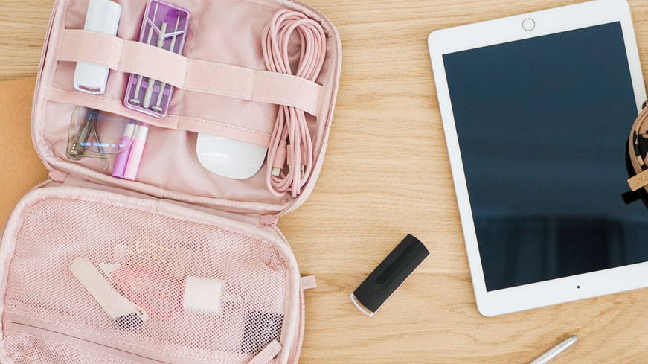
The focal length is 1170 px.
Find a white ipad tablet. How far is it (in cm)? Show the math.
Location: (547, 155)
Opposite edges: (527, 12), (570, 300)
Size in the image = √((570 - 527)² + (300 - 12)²) = 291 px
Actual size ≈ 24.0 cm
Depth = focal length · actual size / size in the image = 1170 · 24.0 / 291 = 96.5 cm
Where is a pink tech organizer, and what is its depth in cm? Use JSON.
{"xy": [159, 216], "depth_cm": 93.3}
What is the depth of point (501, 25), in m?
0.955
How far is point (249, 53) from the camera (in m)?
0.928
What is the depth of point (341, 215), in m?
0.970
